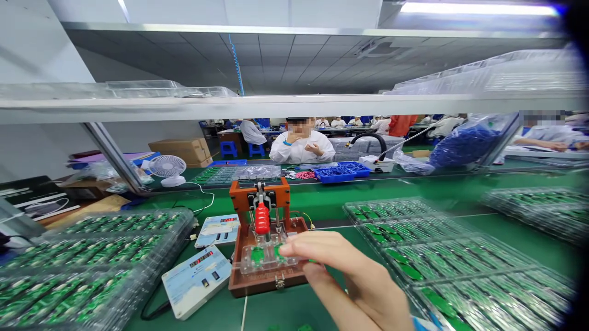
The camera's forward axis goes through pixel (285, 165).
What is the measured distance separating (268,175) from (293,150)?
1.367 ft

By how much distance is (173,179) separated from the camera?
85.2 cm

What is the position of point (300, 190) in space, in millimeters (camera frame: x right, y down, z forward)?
(105, 235, 1027)

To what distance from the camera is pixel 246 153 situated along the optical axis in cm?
418.1

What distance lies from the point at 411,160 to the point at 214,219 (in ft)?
4.182

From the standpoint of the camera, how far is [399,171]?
0.975 m

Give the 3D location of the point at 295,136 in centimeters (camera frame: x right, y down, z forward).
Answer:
(7.0, -28.1, 106.7)

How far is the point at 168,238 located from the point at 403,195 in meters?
1.459

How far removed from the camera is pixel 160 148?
1919mm

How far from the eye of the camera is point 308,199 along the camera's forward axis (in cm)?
104.1

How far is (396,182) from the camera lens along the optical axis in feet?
3.571

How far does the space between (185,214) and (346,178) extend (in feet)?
2.456

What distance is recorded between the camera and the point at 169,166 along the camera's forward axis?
31.04 inches

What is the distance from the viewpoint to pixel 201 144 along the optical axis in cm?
222.3

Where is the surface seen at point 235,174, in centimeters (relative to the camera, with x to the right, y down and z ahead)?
(-31.0, 7.6, 88.0)

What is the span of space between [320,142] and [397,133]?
12.310 feet

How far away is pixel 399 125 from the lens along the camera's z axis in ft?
11.375

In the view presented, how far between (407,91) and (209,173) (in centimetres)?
113.0
